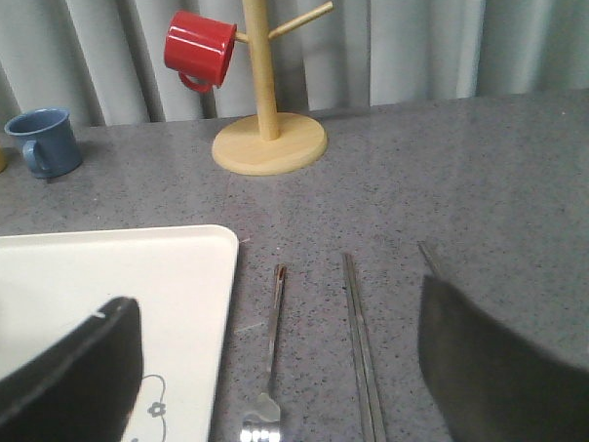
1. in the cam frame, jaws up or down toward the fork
Down.
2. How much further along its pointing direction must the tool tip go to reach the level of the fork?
Around 14.9cm.
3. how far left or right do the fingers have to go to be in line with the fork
1.1cm left.
